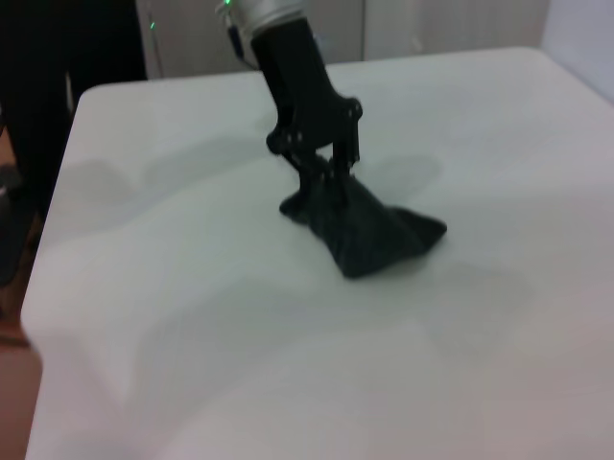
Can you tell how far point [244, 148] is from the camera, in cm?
The camera is 59.1 centimeters from point [244, 148].
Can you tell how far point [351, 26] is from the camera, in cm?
The camera is 169.9 centimeters from point [351, 26].
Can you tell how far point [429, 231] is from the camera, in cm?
The camera is 47.1 centimeters from point [429, 231].
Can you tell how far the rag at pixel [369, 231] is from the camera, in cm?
The camera is 44.6 centimeters from the rag at pixel [369, 231].
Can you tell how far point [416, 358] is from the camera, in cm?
The camera is 38.6 centimeters from point [416, 358].
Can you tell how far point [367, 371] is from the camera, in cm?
The camera is 37.9 centimeters from point [367, 371].
